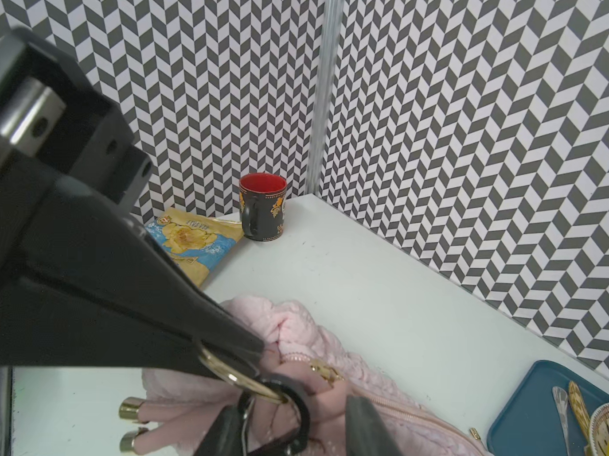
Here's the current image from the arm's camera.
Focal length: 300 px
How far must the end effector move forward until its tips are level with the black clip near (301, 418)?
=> 10 mm in the pointing direction.
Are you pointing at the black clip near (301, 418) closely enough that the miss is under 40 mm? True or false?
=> true
